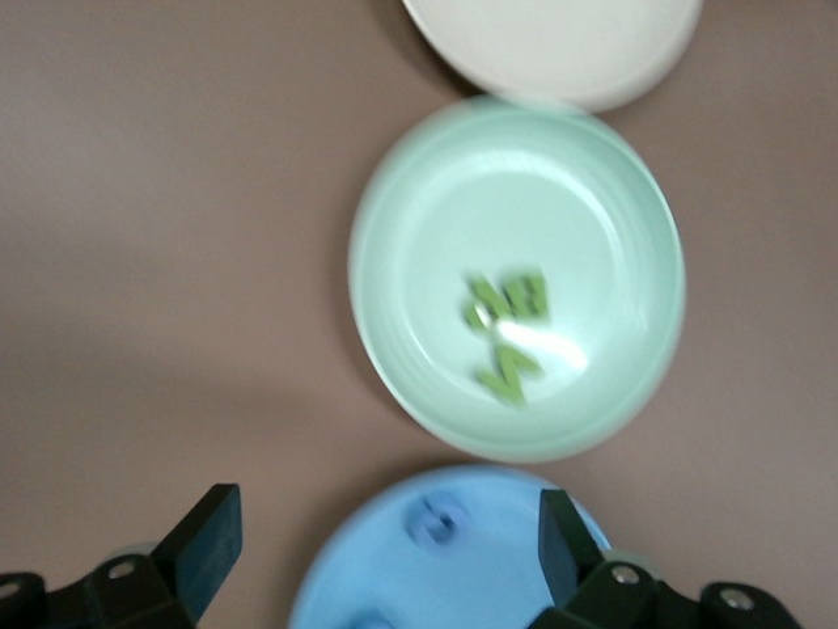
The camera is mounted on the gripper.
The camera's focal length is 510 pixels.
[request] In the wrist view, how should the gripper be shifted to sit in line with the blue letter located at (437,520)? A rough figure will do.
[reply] 2 cm to the right / 7 cm down
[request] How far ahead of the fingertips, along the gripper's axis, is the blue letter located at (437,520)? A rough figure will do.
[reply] ~13 cm
